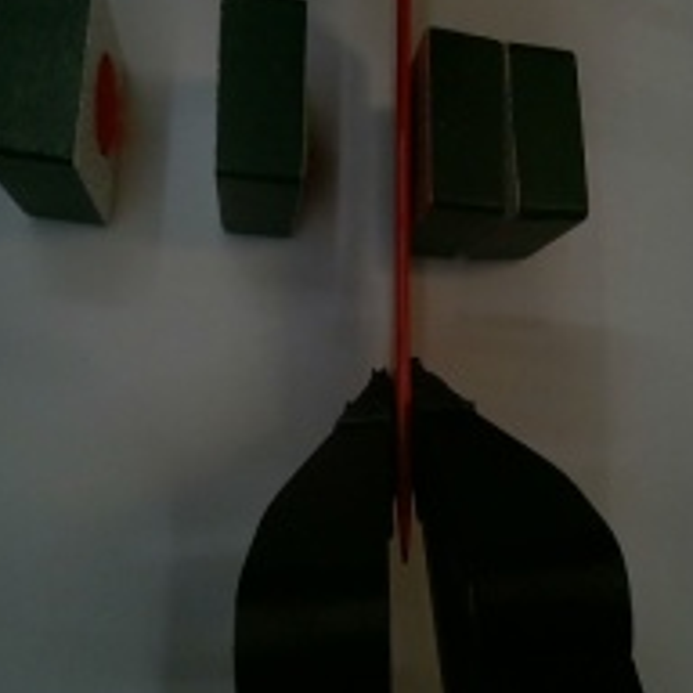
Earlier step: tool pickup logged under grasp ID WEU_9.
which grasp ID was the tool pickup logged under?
The tool pickup was logged under grasp ID WEU_9.
What's the depth to the sushi blocks at (x=499, y=142)? No need to be exact.
5 in
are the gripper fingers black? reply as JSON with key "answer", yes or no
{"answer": "yes"}
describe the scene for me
Two black gripper fingers come in from the bottom, with a thin red blade-like piece between them. Dark green blocks sit in a row along the top on a pale surface. The image is dim and a bit blurry.
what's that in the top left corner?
It's a dark green block with a red circle on its pale end face.
